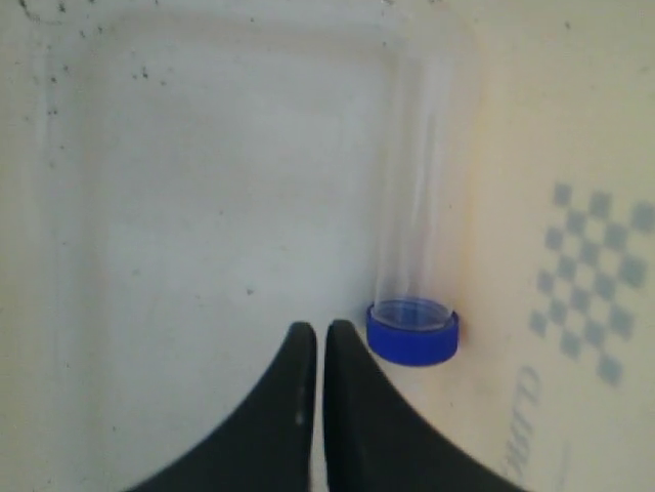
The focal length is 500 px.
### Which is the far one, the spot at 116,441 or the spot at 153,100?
the spot at 116,441

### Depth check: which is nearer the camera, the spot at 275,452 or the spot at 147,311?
the spot at 275,452

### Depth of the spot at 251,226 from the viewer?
18.8 centimeters

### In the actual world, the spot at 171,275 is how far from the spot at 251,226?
3.4 centimeters

